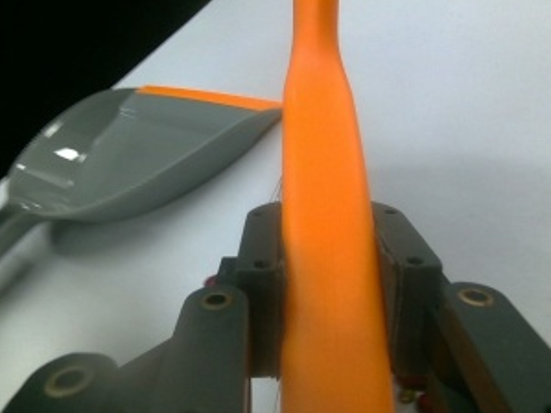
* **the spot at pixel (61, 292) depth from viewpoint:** 9.0 in
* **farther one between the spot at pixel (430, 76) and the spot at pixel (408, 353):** the spot at pixel (430, 76)
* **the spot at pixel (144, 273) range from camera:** 8.3 in
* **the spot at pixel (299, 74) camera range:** 3.9 in
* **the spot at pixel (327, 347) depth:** 2.9 in
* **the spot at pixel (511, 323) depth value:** 2.4 in
